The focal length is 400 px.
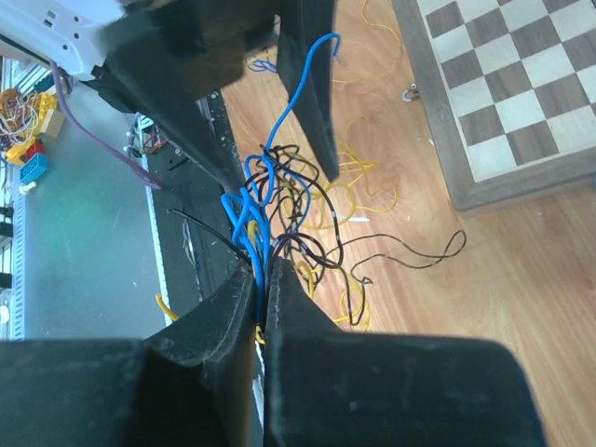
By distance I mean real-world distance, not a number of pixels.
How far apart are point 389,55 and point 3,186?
86.3 cm

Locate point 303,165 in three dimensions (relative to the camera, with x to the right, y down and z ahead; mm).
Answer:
(5, -68, 466)

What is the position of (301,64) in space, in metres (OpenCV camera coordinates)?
(0.001, -0.075, 0.190)

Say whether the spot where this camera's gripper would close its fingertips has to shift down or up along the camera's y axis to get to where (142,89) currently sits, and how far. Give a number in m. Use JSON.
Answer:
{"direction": "up", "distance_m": 0.071}

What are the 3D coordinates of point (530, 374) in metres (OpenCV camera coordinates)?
(0.178, 0.116, 0.316)

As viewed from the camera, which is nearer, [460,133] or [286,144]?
[460,133]

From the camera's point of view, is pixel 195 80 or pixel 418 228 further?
pixel 418 228

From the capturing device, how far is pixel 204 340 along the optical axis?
0.07 m

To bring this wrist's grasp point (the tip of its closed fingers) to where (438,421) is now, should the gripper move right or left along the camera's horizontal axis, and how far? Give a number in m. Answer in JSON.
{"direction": "right", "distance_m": 0.025}

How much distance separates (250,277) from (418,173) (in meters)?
0.31

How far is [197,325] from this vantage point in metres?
0.08

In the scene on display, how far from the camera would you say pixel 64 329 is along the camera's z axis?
612 millimetres

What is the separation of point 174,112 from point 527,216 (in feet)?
0.99

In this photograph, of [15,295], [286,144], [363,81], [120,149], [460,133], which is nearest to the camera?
[460,133]

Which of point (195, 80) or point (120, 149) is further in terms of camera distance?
point (120, 149)

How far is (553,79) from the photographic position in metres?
0.33

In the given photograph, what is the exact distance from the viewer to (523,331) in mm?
324

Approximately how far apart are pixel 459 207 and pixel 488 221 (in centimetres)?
3.3

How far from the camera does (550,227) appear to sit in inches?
13.09

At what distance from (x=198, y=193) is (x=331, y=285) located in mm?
232

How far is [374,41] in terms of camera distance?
0.46 metres

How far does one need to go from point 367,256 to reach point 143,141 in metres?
0.42

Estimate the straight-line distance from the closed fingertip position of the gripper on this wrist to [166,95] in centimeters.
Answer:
8.4

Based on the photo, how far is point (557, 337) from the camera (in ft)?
1.03

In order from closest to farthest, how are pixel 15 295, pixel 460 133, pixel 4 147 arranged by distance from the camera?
pixel 460 133
pixel 15 295
pixel 4 147

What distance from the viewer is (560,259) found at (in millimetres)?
324

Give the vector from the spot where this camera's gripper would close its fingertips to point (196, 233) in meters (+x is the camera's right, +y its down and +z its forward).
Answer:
(-0.119, -0.004, 0.370)
